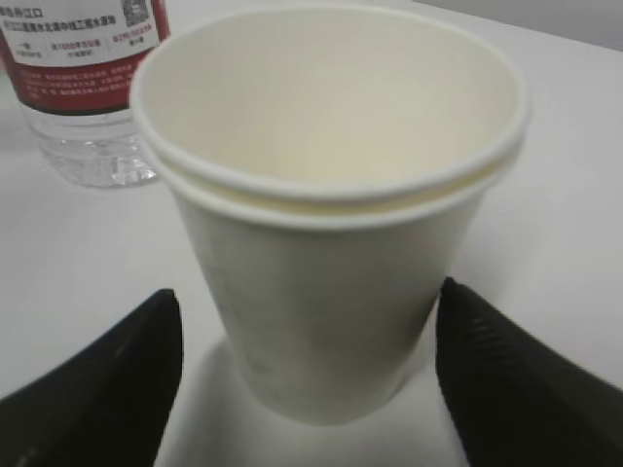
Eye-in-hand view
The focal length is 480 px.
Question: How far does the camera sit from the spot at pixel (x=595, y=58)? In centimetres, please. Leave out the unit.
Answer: 31.1

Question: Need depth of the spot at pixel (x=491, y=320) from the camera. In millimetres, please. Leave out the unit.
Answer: 98

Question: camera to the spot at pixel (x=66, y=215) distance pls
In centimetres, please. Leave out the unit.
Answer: 20.1

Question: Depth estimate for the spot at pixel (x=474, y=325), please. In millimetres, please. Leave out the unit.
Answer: 98

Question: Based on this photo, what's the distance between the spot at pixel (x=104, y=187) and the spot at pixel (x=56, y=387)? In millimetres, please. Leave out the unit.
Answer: 148

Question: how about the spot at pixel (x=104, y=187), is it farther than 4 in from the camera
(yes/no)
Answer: Yes

